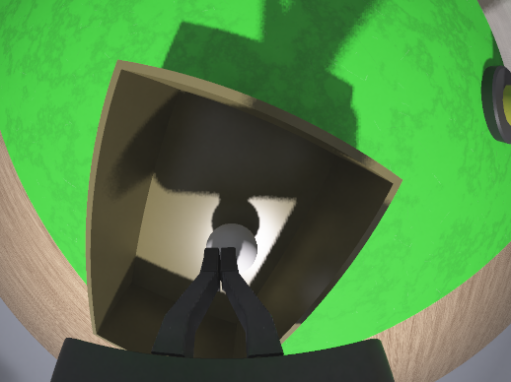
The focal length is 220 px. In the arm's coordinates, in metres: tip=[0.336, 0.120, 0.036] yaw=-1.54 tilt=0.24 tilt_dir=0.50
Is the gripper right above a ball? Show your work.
Ball: at (237, 240)
Going straight down, the gripper lands at: (222, 251)
Error right in the picture: about 0.009 m
Error up in the picture: about 0.006 m
Picture right, in the arm's axes = (cos(yaw), sin(yaw)) = (cos(-1.54), sin(-1.54)) = (0.031, -1.000)
Picture up, in the arm's axes = (-sin(yaw), cos(yaw)) = (1.000, 0.031)
Move = error right * picture right + error up * picture up = 0.009 * (0.031, -1.000) + 0.006 * (1.000, 0.031) = (0.006, -0.009) m
New position = tip + move = (0.336, 0.120) + (0.006, -0.009) = (0.342, 0.111) m
Distance to move = sqrt(0.006^2 + (-0.009)^2) = 0.011 m
Lined up (within 0.02 m)? 0.011 < 0.02, so yes
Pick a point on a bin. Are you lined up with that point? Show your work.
Bin: at (207, 182)
Going straight down, the gripper lands at: (222, 251)
Error right in the picture: about -0.016 m
Error up in the picture: about 0.039 m
Picture right, in the arm's axes = (cos(yaw), sin(yaw)) = (cos(-1.54), sin(-1.54)) = (0.031, -1.000)
Picture up, in the arm's axes = (-sin(yaw), cos(yaw)) = (1.000, 0.031)
Move = error right * picture right + error up * picture up = -0.016 * (0.031, -1.000) + 0.039 * (1.000, 0.031) = (0.039, 0.017) m
New position = tip + move = (0.336, 0.120) + (0.039, 0.017) = (0.375, 0.137) m
Distance to move = sqrt(0.039^2 + 0.017^2) = 0.043 m
Lined up (within 0.02 m)? 0.043 >= 0.02, so no
